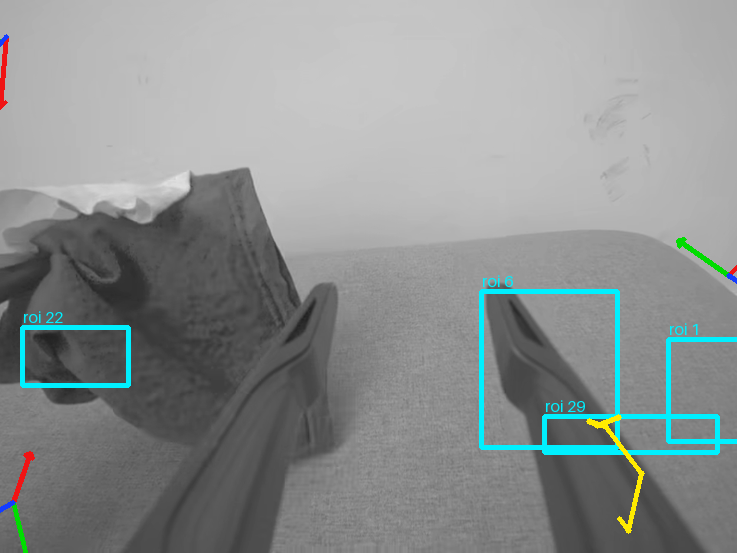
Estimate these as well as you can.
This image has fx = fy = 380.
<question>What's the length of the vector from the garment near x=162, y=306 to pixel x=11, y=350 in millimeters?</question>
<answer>73 millimetres</answer>
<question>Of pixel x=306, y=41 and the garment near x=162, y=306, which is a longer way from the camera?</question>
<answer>Pixel x=306, y=41</answer>
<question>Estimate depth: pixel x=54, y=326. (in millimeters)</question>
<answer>180 millimetres</answer>
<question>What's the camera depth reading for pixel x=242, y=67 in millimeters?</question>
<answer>584 millimetres</answer>
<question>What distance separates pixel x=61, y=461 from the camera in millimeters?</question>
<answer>291 millimetres</answer>
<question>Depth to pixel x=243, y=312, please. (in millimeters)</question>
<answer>228 millimetres</answer>
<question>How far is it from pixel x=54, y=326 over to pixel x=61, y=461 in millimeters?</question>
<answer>181 millimetres</answer>
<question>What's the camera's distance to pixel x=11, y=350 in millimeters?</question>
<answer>200 millimetres</answer>
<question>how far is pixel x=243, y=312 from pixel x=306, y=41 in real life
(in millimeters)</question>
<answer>494 millimetres</answer>
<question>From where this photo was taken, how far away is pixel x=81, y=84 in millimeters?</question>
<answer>621 millimetres</answer>
